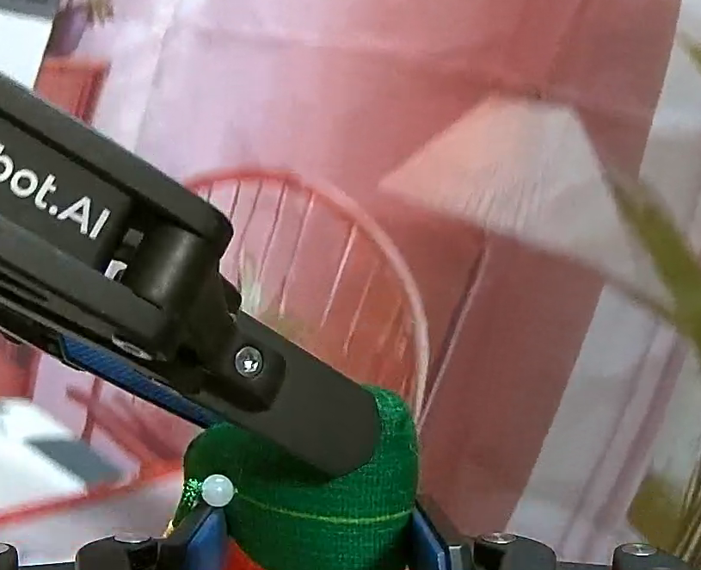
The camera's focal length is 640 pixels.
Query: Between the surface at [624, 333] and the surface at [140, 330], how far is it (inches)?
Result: 19.5 in
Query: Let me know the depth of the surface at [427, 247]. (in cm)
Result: 59.0 cm
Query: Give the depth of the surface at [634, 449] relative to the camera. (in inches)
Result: 19.4 in
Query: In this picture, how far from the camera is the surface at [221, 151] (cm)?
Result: 71.1 cm
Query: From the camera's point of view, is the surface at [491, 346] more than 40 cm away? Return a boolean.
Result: true
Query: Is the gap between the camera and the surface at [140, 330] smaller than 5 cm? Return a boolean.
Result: false
